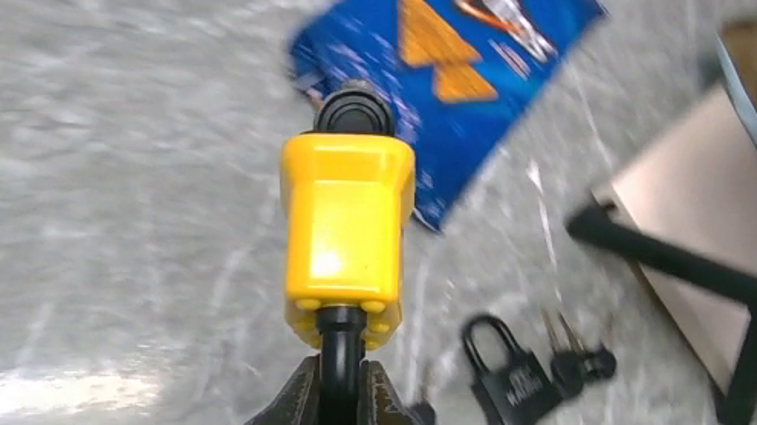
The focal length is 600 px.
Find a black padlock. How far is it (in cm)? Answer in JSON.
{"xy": [517, 395], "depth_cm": 42.3}
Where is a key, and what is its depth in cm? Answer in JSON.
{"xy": [568, 361], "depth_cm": 46.7}
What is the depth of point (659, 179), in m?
0.52
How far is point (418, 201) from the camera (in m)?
0.44
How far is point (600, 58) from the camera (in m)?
0.58
